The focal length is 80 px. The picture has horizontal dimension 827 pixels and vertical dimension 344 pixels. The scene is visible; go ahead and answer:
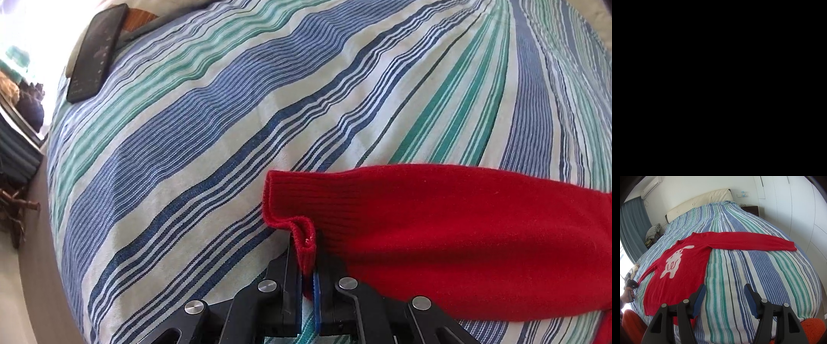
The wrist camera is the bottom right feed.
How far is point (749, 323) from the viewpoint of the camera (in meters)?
0.109

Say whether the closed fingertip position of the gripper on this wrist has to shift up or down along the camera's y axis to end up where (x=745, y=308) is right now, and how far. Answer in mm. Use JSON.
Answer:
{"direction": "down", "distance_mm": 47}

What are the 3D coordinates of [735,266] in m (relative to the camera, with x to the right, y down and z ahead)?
(0.030, 0.003, 0.213)

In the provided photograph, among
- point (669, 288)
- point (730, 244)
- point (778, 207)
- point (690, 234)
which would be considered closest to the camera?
point (669, 288)

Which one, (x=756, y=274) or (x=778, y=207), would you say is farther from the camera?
(x=778, y=207)

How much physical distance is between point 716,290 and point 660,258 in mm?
477

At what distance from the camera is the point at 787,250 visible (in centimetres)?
19.7

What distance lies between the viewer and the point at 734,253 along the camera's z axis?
9.91 inches

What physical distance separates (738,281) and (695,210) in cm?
166.6

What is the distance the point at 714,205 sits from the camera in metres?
1.182

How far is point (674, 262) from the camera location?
0.314m

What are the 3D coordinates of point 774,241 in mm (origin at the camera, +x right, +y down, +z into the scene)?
(180, -87, 235)

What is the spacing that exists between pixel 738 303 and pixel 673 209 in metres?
2.190

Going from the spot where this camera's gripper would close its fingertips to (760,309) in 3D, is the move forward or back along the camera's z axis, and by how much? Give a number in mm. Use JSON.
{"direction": "back", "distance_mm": 66}

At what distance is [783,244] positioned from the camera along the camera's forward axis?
0.706 feet

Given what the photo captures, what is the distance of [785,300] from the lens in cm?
11.6

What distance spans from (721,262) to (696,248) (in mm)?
163

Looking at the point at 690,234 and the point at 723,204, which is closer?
the point at 690,234

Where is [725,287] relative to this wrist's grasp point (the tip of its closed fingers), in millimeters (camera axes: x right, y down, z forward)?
(2, 14, 47)

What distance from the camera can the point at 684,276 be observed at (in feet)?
0.749

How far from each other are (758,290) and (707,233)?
0.387m

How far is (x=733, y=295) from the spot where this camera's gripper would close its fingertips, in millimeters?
44

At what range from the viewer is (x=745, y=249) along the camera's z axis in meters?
0.246

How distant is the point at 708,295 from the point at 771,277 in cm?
15.0

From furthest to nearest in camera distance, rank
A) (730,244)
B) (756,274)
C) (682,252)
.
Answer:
1. (682,252)
2. (730,244)
3. (756,274)

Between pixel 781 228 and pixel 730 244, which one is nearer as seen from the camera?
pixel 730 244

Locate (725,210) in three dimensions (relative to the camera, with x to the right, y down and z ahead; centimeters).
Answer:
(0.7, -86.5, 104.5)
